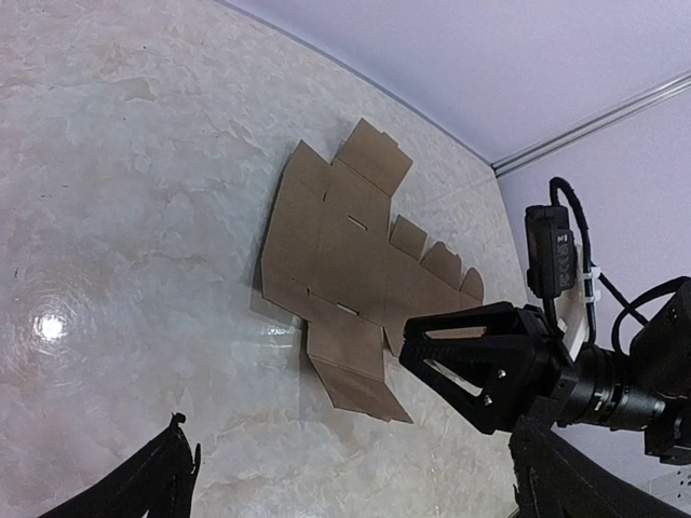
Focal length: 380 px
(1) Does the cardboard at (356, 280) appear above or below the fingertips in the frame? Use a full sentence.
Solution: In the frame, the cardboard at (356, 280) is above the fingertips.
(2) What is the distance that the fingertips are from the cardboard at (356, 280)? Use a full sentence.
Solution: The separation between the fingertips and the cardboard at (356, 280) measures 30.8 cm.
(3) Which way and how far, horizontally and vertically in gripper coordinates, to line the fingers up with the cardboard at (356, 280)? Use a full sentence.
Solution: The in-plane displacement from the gripper axis to the cardboard at (356, 280) amounts to 1.1 cm right and 10.8 cm down.
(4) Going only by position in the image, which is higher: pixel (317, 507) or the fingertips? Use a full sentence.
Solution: The fingertips are higher in the image.
